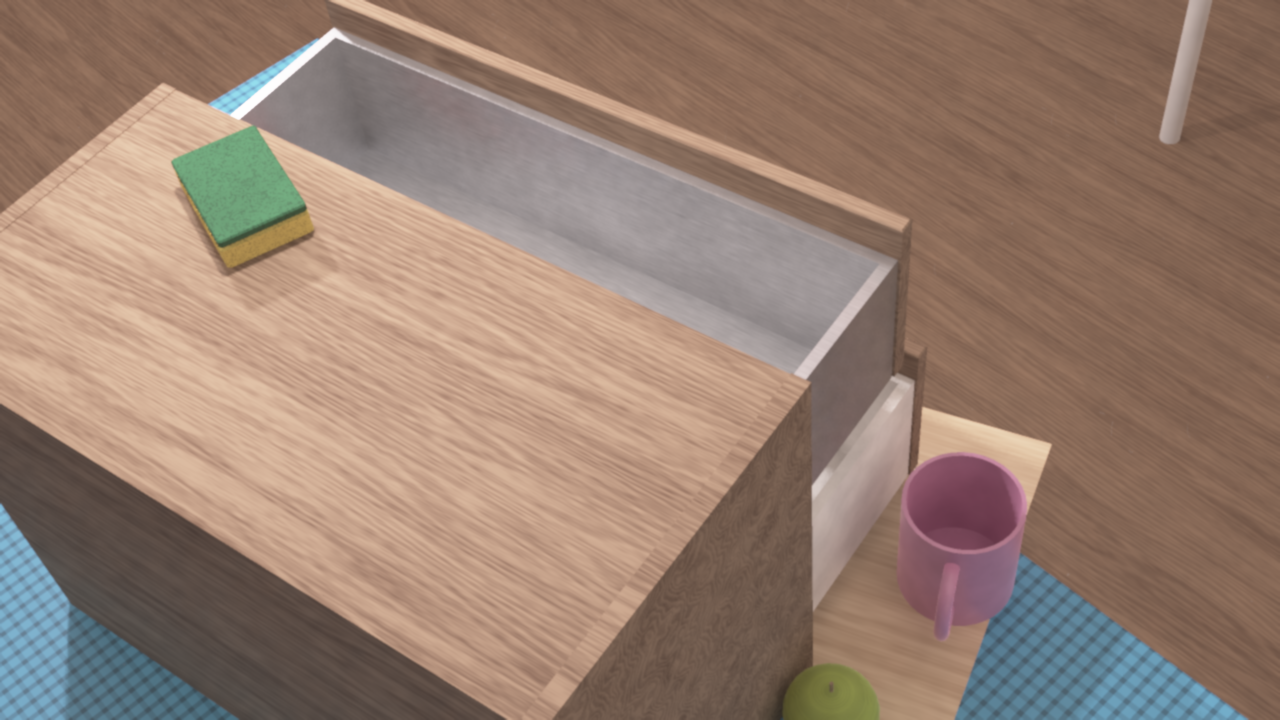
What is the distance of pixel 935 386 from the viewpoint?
6.590 ft

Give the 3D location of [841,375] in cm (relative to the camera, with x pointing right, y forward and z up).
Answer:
(12.1, 95.0, -0.9)

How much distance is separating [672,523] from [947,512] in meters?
0.397

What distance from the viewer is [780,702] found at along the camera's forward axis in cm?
105.2

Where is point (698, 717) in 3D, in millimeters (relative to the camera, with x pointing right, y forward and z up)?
(34, 916, -207)

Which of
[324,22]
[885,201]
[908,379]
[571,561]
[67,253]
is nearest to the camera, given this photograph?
[571,561]

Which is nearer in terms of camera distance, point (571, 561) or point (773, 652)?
point (571, 561)

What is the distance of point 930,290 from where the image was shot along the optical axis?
83.17 inches

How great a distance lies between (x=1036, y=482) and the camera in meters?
1.174

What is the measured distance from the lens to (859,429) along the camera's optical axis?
45.41 inches

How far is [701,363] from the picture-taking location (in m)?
0.862

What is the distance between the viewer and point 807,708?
101.4 centimetres

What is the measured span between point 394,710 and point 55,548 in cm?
35.7

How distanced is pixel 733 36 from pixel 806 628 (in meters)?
1.607

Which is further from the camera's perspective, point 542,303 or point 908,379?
point 908,379

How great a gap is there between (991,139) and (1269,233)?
1.323 ft

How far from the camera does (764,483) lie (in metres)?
0.849

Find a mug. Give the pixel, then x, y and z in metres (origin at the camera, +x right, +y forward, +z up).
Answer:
(961, 520), at (0.232, 1.142, -0.116)
